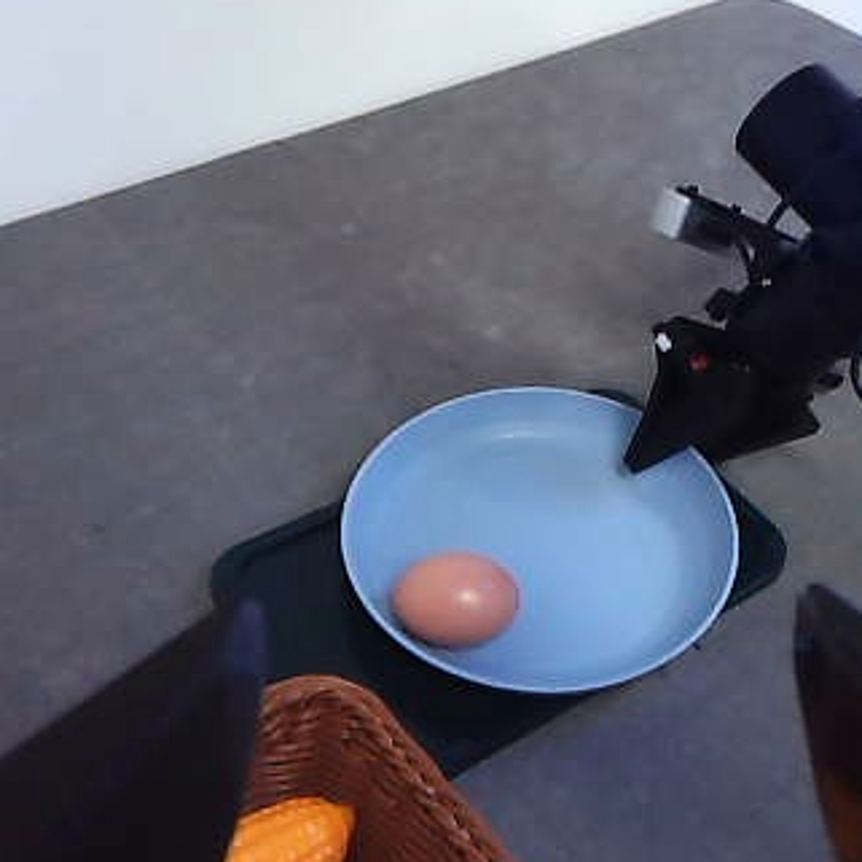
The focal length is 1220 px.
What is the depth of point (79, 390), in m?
0.719
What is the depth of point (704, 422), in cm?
65.9
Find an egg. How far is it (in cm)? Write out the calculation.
Pixel: (455, 597)
Edge pixels: (393, 598), (516, 598)
Apparent size = 516 - 393 = 123 px
True size ≈ 5.9 cm
Distance = focal length * true size / apparent size = 1220 * 5.9 / 123 = 58.5 cm
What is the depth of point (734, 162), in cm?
98.7
